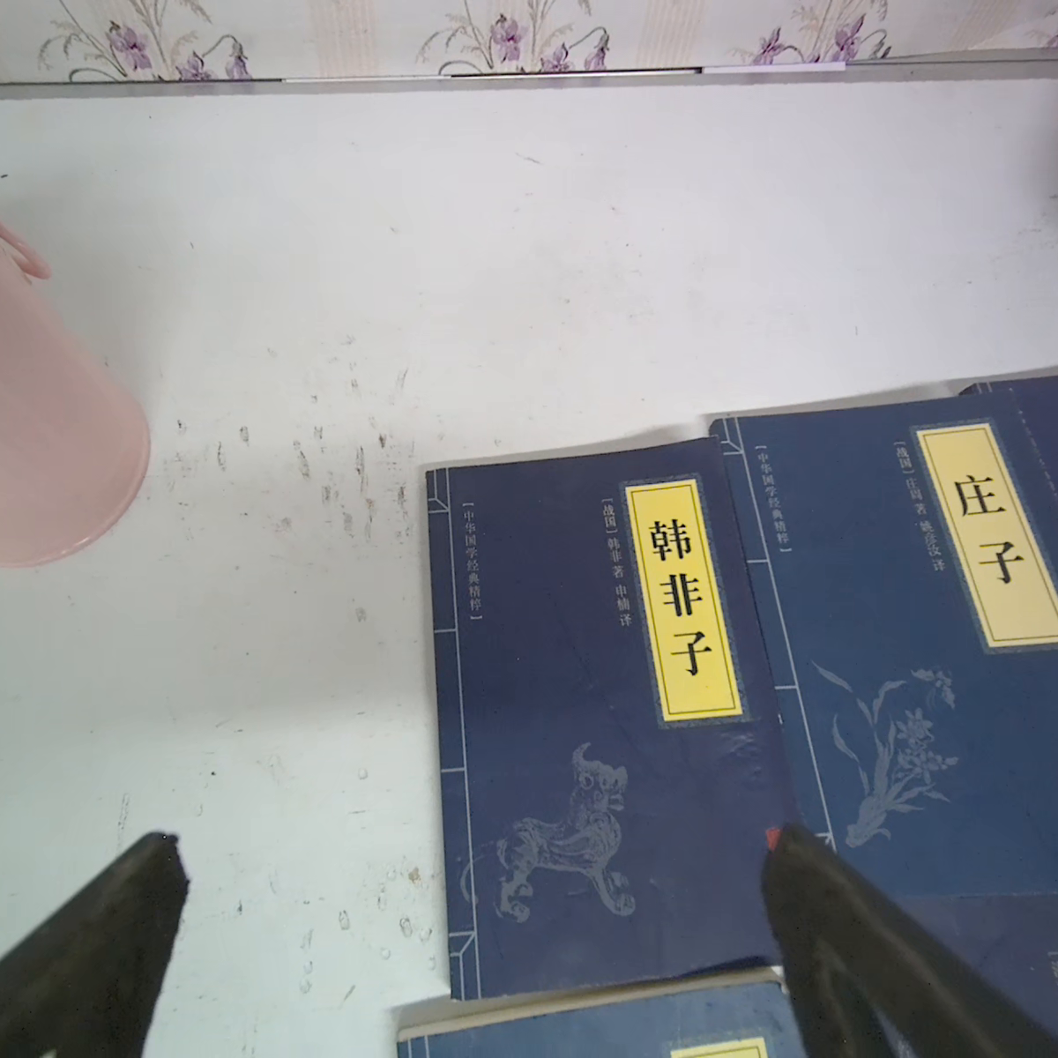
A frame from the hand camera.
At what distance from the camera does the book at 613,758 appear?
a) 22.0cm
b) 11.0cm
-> a
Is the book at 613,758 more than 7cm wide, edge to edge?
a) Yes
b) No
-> a
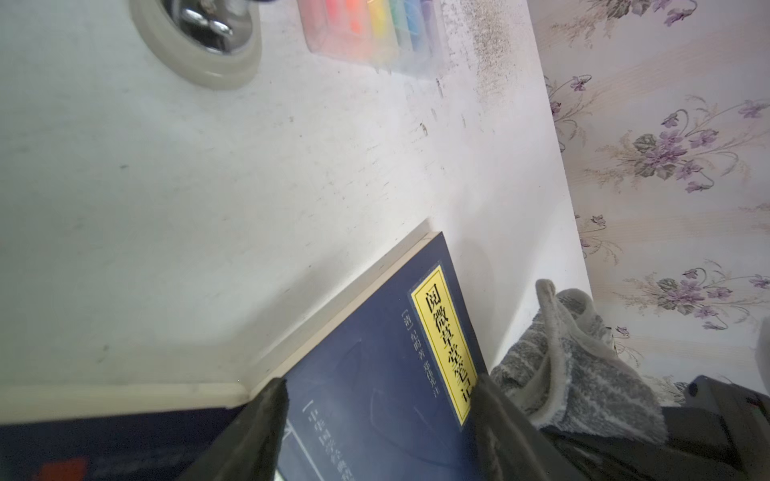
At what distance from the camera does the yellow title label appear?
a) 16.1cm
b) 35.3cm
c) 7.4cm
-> a
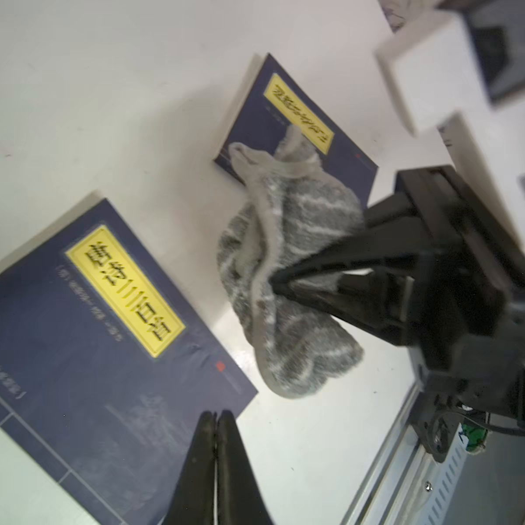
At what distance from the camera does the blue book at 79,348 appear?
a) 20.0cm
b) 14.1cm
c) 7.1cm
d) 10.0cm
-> a
